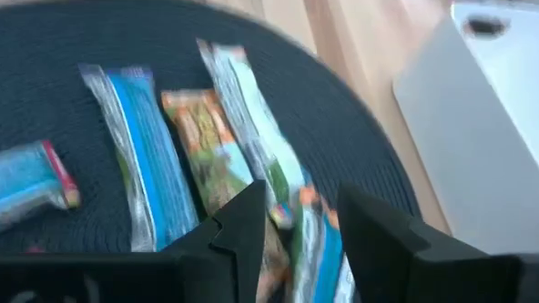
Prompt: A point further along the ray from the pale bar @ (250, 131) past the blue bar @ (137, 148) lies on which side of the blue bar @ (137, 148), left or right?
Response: left

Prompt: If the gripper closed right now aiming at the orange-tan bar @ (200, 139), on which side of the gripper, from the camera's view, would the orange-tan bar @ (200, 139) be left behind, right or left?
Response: left

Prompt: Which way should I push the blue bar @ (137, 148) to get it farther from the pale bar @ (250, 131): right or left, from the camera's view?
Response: left

